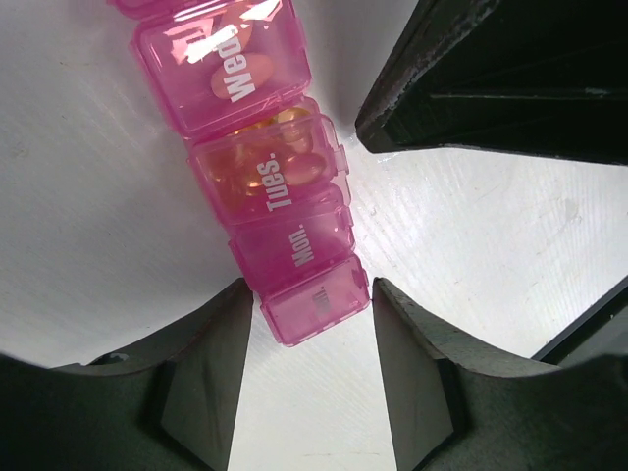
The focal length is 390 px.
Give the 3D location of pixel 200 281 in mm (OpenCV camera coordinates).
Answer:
(-42, 14, 147)

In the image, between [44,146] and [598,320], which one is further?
[598,320]

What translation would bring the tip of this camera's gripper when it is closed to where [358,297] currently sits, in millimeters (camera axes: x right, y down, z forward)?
(19, 3, -3)

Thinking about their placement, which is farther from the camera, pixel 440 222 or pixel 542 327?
pixel 542 327

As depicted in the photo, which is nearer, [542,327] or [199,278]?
[199,278]

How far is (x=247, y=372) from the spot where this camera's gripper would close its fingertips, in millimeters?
59

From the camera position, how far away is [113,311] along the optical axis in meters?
0.14

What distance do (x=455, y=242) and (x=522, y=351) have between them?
0.14 metres

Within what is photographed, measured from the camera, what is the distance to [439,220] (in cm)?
18.4

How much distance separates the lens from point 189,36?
0.09 meters

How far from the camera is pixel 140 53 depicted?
0.298 feet

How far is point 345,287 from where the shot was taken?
0.14 m

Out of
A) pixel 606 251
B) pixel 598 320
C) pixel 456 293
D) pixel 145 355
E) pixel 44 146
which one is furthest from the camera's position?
pixel 598 320

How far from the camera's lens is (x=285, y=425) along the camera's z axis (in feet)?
0.69

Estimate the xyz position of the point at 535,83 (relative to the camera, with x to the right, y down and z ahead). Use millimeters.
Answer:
(49, -36, 85)

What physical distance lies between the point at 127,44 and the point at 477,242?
17.8cm

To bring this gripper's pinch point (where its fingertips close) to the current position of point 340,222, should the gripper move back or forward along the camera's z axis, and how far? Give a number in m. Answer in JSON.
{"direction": "back", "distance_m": 0.020}

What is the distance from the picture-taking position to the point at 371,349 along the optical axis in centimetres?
21.0

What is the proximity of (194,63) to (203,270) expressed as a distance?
76 mm

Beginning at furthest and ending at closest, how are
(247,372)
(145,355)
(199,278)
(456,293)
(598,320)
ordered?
(598,320) > (456,293) > (247,372) > (199,278) > (145,355)

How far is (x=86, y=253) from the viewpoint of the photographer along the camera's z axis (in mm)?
125

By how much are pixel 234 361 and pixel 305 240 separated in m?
0.04

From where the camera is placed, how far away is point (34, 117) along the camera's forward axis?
103mm

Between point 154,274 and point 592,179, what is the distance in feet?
0.78

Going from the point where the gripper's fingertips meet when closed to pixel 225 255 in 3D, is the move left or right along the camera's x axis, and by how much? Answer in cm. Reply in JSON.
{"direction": "left", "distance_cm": 3.1}

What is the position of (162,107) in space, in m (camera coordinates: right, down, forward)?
(-0.038, -0.035, 0.099)

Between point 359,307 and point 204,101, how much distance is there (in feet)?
0.30
